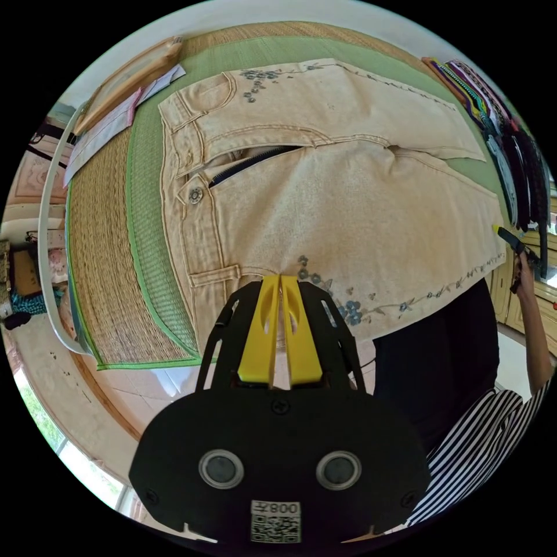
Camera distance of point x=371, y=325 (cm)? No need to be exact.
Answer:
21 centimeters
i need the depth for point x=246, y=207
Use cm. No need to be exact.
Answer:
18 centimeters
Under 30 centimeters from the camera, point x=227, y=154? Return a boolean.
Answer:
true
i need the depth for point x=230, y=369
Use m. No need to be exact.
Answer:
0.06 meters
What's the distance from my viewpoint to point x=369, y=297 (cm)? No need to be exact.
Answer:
20 centimeters
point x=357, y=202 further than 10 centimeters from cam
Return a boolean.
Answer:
true
